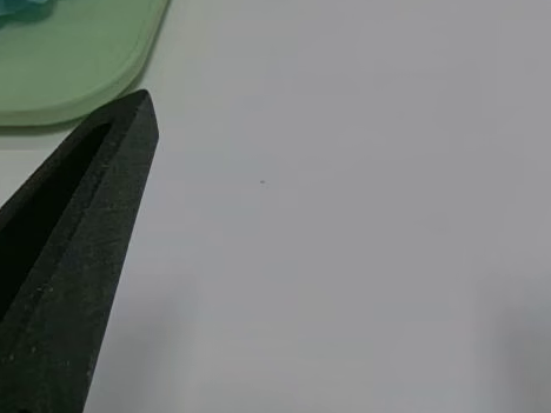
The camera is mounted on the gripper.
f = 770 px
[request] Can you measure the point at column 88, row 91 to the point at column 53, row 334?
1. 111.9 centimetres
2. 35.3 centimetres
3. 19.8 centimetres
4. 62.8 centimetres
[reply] 3. 19.8 centimetres
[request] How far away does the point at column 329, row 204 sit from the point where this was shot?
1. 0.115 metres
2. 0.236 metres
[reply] 2. 0.236 metres
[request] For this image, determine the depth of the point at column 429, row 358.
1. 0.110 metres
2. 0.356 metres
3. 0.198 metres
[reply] 3. 0.198 metres
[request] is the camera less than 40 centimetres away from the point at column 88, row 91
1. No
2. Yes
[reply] 2. Yes
